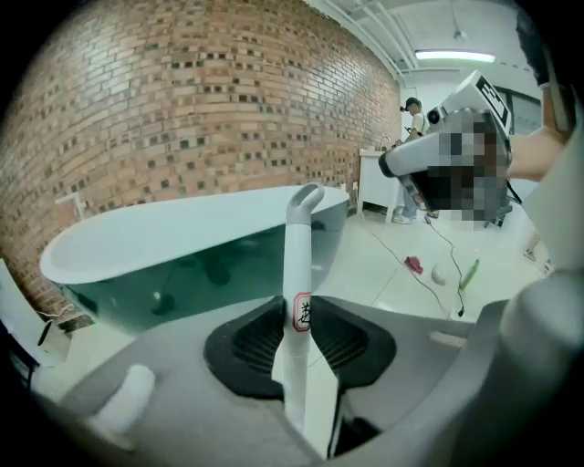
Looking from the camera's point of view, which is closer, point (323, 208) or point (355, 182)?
point (323, 208)

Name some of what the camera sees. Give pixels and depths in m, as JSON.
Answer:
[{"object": "handle", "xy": [298, 265], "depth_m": 0.099}]

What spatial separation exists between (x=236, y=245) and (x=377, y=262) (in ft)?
3.350

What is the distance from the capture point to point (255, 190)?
0.859 m

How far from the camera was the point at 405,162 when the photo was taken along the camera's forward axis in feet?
0.296

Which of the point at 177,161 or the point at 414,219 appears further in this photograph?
the point at 414,219

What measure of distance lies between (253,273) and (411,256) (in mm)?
1144

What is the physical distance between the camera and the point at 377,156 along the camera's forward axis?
1275mm

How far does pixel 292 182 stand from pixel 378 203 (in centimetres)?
113.0

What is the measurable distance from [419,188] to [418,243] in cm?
146.1

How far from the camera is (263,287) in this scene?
33.8 cm

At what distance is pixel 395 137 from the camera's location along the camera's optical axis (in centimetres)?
191.4

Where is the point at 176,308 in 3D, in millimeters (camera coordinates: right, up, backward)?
(-222, -148, -190)

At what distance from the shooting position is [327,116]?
3.209 feet

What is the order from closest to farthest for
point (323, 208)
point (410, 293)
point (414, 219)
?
point (323, 208) → point (410, 293) → point (414, 219)

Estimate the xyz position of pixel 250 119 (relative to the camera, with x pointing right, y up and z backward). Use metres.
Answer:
(-0.268, 0.675, -0.679)

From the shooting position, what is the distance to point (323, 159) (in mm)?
1127

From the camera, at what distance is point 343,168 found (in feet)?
4.368
